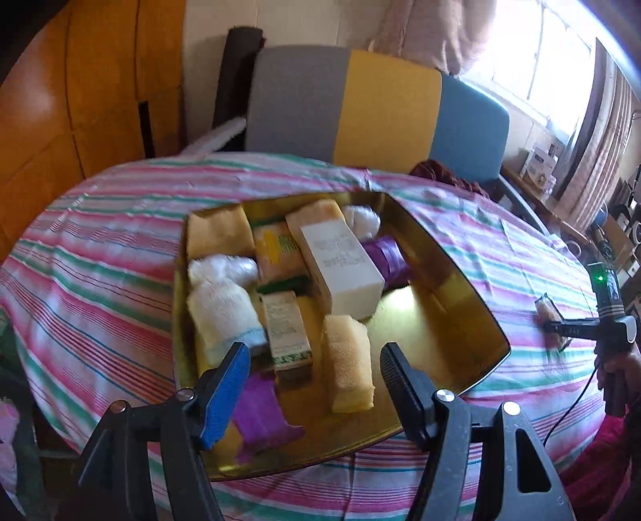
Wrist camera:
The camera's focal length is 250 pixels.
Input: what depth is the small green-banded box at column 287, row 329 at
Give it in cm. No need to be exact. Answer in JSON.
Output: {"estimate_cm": 20}
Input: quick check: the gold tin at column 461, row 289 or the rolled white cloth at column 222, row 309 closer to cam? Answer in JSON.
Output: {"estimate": "rolled white cloth"}
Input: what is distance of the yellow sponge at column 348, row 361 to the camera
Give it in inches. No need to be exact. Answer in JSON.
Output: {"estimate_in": 6}
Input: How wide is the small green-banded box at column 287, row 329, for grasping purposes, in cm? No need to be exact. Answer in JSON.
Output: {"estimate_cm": 3}
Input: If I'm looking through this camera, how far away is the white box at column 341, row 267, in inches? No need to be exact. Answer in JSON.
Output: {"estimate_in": 9}
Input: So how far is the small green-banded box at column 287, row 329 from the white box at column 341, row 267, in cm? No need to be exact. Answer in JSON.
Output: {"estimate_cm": 7}
